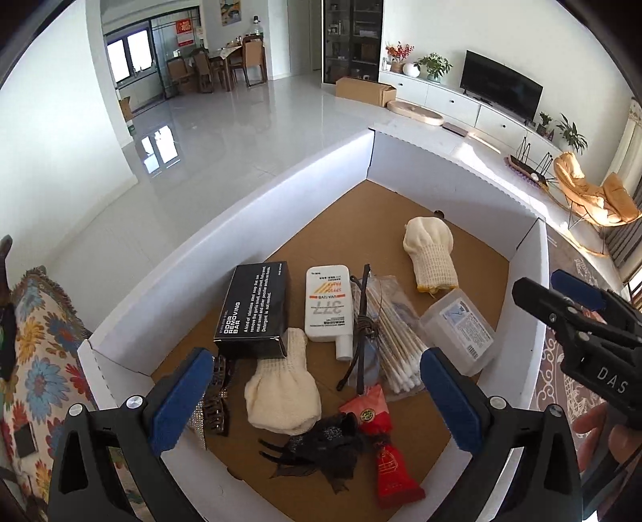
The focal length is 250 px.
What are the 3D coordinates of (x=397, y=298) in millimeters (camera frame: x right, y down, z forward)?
(91, 22, 262)

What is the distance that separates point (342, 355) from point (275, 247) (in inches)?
6.38

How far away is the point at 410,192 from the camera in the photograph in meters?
0.369

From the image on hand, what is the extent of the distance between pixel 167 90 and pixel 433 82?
4789 mm

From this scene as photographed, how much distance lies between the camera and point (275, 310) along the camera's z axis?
0.216 m

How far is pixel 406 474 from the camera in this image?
15.2 cm

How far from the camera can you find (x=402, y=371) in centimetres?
20.9

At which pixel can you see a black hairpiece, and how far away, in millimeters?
(321, 446), 165 millimeters

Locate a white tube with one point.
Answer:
[327,303]

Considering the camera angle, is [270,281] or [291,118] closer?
[270,281]

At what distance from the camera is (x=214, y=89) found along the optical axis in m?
3.059

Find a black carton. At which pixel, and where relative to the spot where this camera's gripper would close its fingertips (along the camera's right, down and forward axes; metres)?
(255,309), offset (-0.053, -0.007, 0.087)

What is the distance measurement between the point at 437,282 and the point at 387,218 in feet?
0.454

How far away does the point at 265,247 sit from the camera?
0.972 ft

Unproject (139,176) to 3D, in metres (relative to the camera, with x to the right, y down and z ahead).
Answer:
(-1.521, -0.887, 1.617)

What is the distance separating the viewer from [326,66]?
2422 millimetres

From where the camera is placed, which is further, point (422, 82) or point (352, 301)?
point (422, 82)

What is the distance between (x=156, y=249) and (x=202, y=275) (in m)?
1.194

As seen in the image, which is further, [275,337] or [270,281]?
[270,281]

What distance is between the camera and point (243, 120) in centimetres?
211.4
